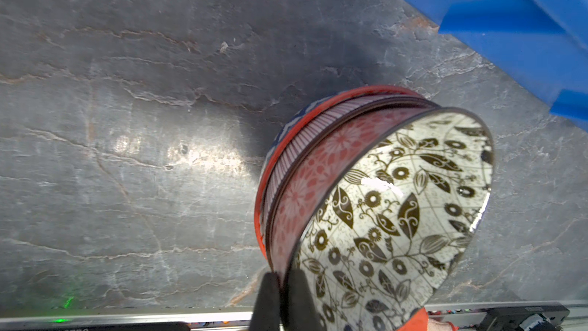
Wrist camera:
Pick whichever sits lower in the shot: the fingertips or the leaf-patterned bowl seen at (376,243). the fingertips
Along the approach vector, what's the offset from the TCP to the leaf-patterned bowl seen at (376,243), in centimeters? 5.3 centimeters
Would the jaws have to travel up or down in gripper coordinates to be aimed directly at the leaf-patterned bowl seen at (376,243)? down
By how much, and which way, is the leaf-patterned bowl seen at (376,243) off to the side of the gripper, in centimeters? 6.3 centimeters right
